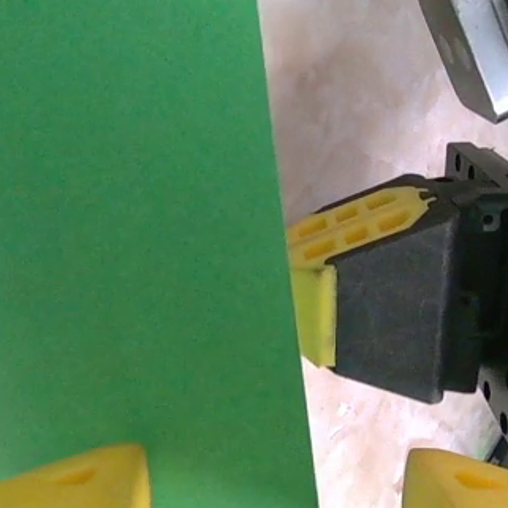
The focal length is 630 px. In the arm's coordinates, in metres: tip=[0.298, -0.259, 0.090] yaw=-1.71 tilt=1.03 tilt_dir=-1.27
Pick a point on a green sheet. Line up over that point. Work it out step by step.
Green sheet: pixel (48, 22)
Where the gripper would land: (267, 475)
Offset right in the image: about -0.022 m
Offset up in the image: about 0.065 m
Image right, in the arm's axes = (cos(yaw), sin(yaw)) = (cos(-1.71), sin(-1.71)) = (-0.139, -0.990)
Image up, in the arm's axes = (-sin(yaw), cos(yaw)) = (0.990, -0.139)
Move = offset right * image right + offset up * image up = -0.022 * (-0.139, -0.990) + 0.065 * (0.990, -0.139) = (0.067, 0.013) m
Target = tip + move = (0.298, -0.259) + (0.067, 0.013) = (0.365, -0.246) m
Distance to move = sqrt(0.067^2 + 0.013^2) = 0.068 m
Already lined up (within 0.02 m)? 0.068 >= 0.02, so no
